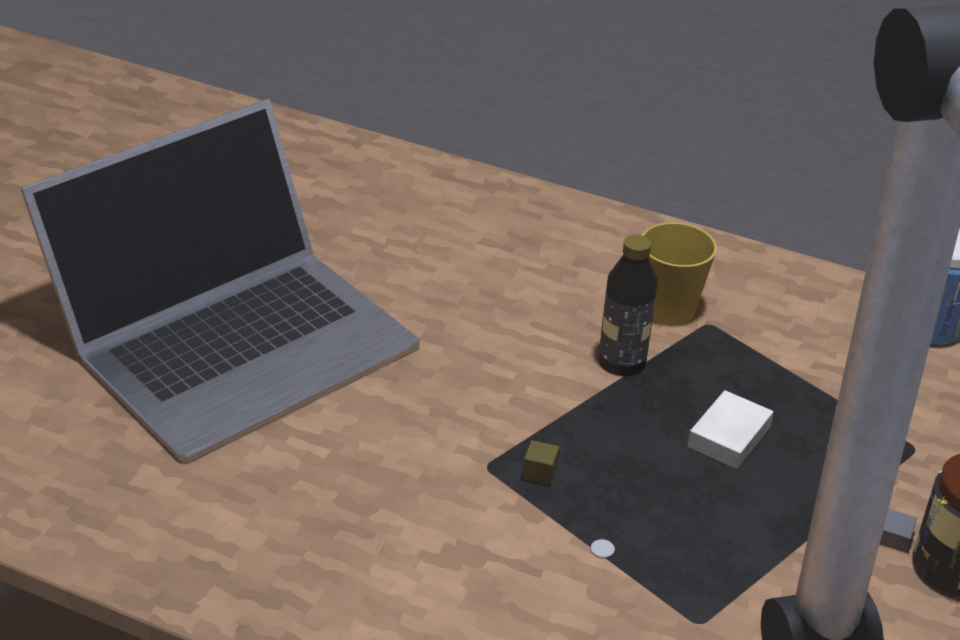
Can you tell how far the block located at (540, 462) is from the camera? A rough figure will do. Somewhere near 5ft.
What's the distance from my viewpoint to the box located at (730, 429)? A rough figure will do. It's 6ft away.
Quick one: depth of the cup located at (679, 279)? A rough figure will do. Close to 6ft.
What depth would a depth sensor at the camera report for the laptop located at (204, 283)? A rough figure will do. It's about 6ft away.
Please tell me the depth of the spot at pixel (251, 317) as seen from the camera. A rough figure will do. Estimated at 6ft.
